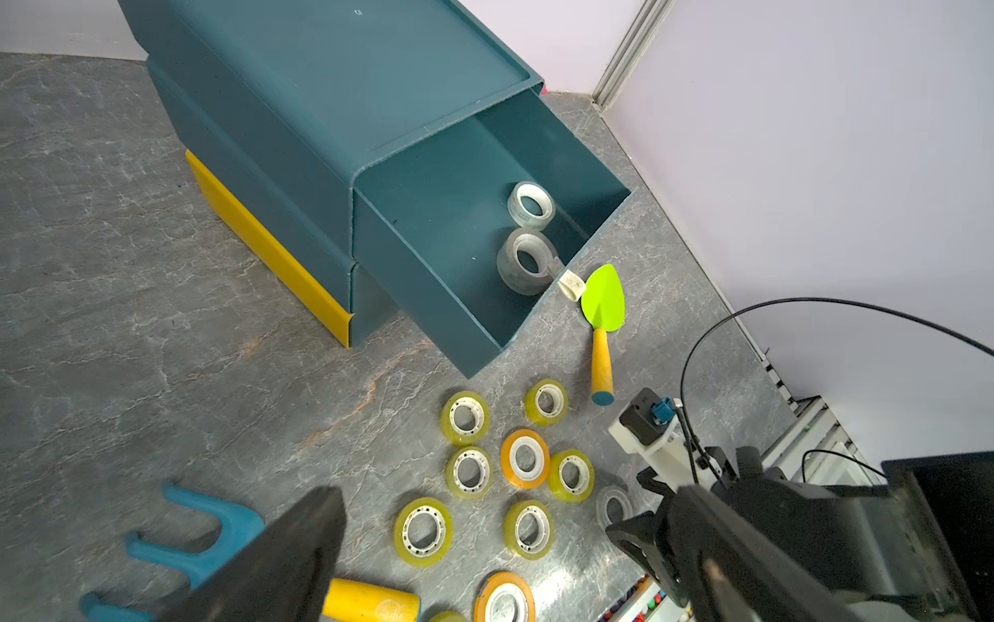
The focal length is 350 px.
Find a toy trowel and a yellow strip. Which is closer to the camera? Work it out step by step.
Toy trowel: pixel (602, 301), depth ≈ 50.3 cm
Yellow strip: pixel (222, 201), depth ≈ 31.2 cm
Compare the depths: 31.2 < 50.3
Closer: yellow strip
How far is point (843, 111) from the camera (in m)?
0.51
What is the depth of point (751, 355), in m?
0.59
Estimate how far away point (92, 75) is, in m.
0.38
